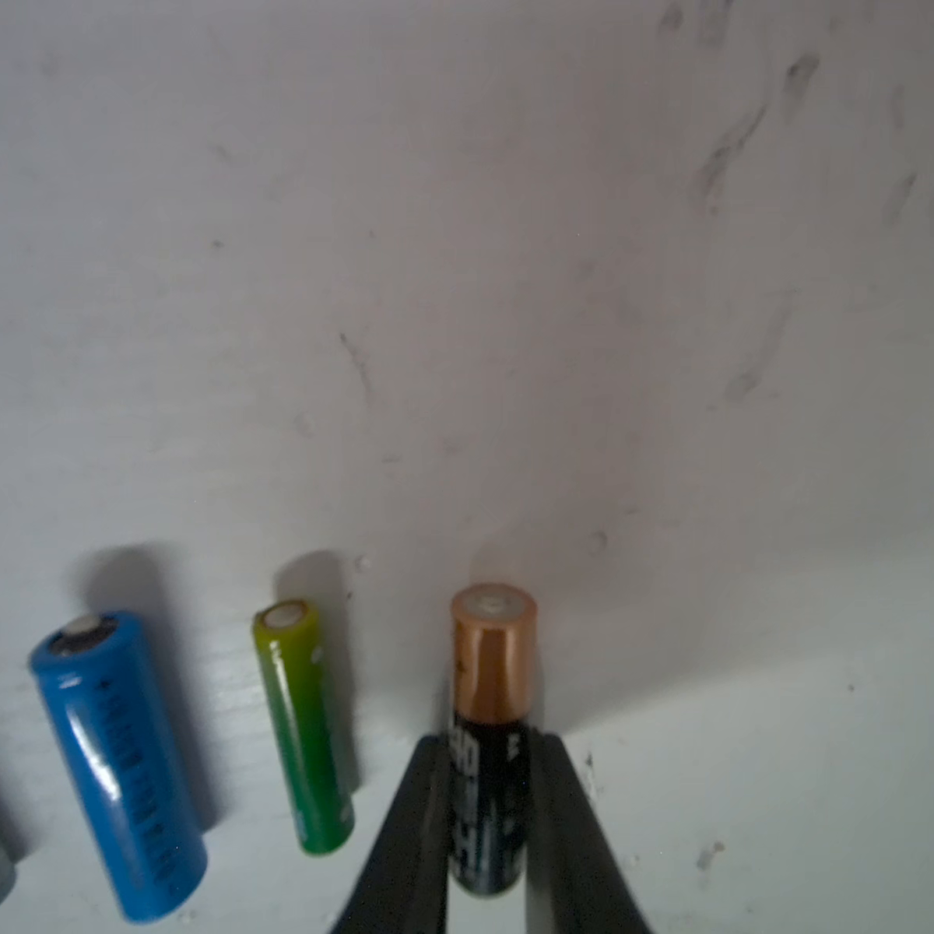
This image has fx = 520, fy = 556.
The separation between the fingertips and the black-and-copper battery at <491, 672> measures 26 mm.
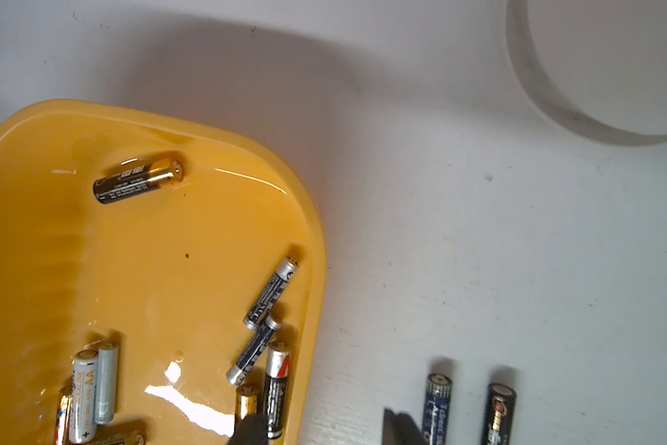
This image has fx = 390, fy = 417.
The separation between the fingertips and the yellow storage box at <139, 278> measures 173 mm.
